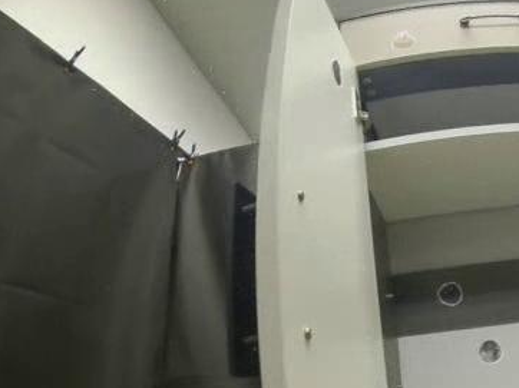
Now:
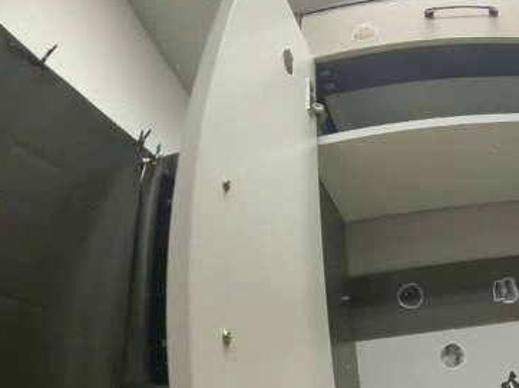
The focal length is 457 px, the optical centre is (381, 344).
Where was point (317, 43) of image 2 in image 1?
[358, 51]
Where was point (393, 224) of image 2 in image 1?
[432, 224]
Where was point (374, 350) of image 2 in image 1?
[416, 345]
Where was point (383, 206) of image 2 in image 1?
[423, 208]
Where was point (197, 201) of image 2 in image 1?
[278, 210]
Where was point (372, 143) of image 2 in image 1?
[415, 150]
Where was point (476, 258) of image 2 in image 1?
[512, 258]
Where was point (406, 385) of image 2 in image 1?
[446, 379]
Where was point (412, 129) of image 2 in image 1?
[452, 137]
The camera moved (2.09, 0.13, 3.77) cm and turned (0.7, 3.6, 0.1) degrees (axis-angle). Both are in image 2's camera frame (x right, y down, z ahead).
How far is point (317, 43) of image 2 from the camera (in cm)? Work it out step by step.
Match in image 1: (358, 51)
Lens distortion: too large to triangulate
Estimated depth ≈ 53.9 cm
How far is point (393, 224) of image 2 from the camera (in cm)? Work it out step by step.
Match in image 1: (432, 224)
Lens distortion: too large to triangulate
Estimated depth ≈ 76.9 cm
